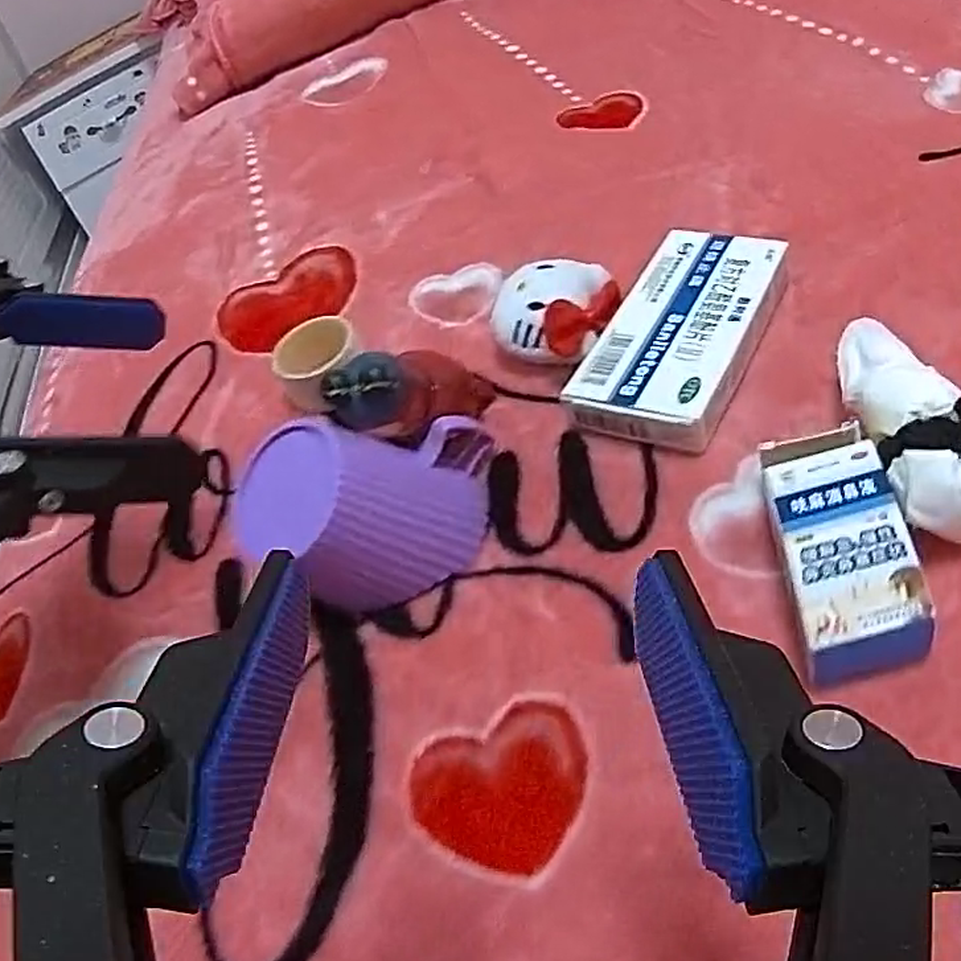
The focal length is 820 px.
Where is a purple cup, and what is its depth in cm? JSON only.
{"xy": [380, 520], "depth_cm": 26.3}
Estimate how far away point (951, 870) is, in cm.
6.1
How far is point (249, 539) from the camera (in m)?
0.271
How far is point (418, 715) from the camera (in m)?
0.246
